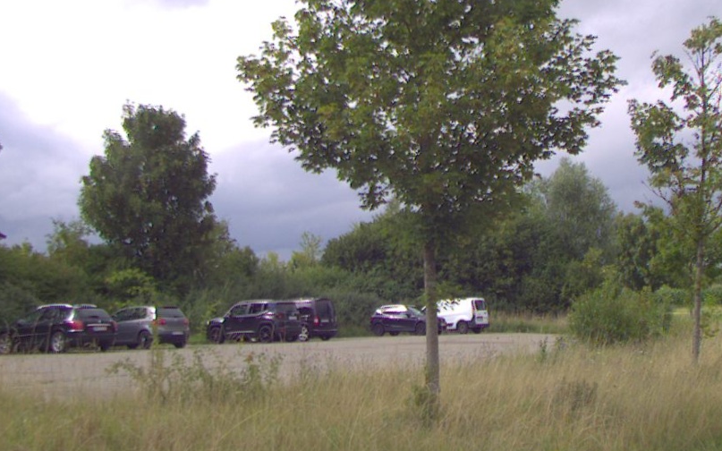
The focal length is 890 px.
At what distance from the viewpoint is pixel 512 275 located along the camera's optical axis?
5357 centimetres

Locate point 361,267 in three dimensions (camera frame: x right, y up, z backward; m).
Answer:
(0.00, -2.55, -55.83)

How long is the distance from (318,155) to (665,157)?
8.66 metres

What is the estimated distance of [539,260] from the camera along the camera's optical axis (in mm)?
55062

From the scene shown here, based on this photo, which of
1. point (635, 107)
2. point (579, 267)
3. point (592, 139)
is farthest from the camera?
point (579, 267)

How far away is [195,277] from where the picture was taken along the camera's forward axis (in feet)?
141

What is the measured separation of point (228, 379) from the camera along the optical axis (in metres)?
11.3

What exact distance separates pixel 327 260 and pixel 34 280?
23.5 m

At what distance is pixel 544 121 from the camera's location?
34.4 feet

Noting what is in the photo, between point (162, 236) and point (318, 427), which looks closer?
point (318, 427)

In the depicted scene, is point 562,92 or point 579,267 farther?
point 579,267

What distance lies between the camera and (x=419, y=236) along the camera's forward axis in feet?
32.6

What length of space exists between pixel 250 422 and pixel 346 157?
3275 millimetres

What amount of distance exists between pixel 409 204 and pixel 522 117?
6.70ft

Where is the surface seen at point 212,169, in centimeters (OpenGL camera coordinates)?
(-734, 263, -4449)

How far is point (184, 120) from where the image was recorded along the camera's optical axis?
4459 centimetres

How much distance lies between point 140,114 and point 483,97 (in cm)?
3618

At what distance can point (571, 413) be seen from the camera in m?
9.73

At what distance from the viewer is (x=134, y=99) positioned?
43922 millimetres

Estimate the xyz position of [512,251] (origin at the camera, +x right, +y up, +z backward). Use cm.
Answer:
(955, -164, -5592)

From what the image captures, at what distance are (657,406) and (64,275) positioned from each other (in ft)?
103

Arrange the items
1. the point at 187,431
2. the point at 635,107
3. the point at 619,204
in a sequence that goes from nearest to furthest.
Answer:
the point at 187,431, the point at 635,107, the point at 619,204

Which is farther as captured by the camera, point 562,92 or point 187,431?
point 562,92
